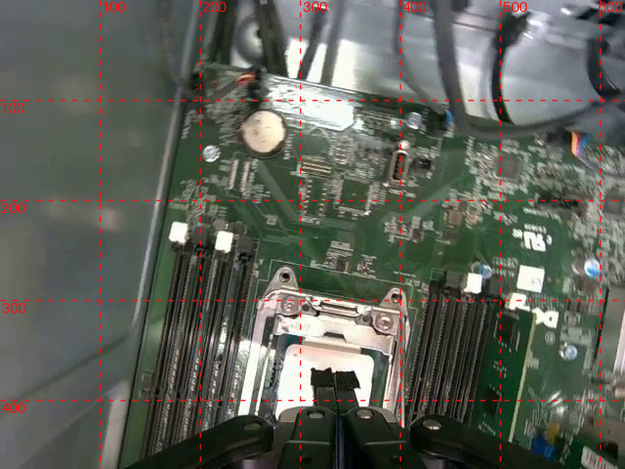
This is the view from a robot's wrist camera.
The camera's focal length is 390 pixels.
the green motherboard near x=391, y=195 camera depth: 193 mm
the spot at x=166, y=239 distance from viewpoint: 189 mm
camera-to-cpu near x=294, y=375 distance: 183 mm
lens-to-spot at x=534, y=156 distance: 196 mm
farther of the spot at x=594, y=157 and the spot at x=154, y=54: the spot at x=594, y=157
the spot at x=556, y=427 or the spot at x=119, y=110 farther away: the spot at x=556, y=427
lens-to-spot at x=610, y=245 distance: 198 mm
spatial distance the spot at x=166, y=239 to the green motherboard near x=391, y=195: 113 mm
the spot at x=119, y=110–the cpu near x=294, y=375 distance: 134 mm
